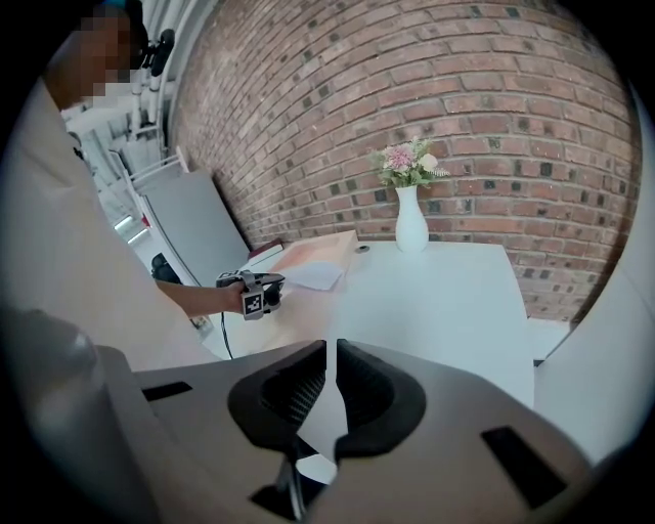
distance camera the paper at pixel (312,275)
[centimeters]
It's 59.2 centimeters away.
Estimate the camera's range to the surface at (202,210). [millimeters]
It's about 1063 millimeters away.
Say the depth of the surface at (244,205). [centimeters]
Looks like 116.4 centimeters.
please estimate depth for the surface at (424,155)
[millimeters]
About 325 millimeters.
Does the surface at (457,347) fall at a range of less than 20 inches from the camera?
yes
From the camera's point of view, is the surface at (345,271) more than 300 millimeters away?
yes
